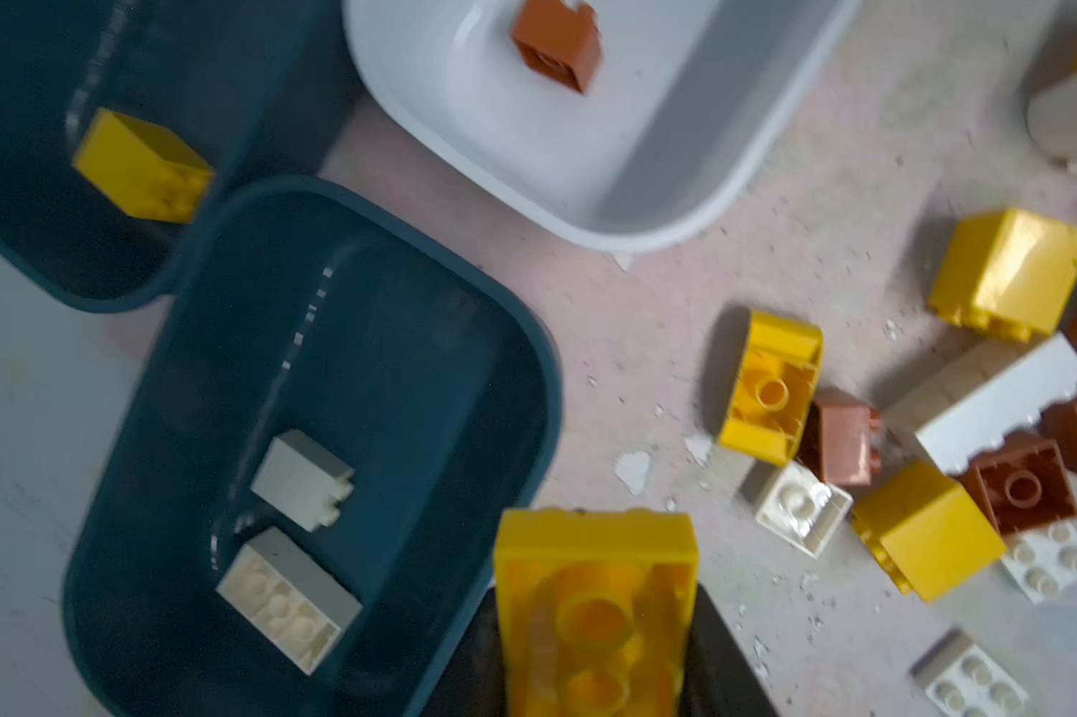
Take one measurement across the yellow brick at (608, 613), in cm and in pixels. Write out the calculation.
Physical size: about 2.8 cm
Edge pixels: (498, 613), (692, 613)
Size in pixels = 692 - 498 = 194 px
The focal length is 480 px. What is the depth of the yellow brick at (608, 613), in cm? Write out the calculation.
Distance = focal length * physical size / size in pixels = 480 * 2.8 / 194 = 6.9 cm
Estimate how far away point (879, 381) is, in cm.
22.3
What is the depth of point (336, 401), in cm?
25.7
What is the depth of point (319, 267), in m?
0.249
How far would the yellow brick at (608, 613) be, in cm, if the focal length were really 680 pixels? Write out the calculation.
Distance = focal length * physical size / size in pixels = 680 * 2.8 / 194 = 9.8 cm
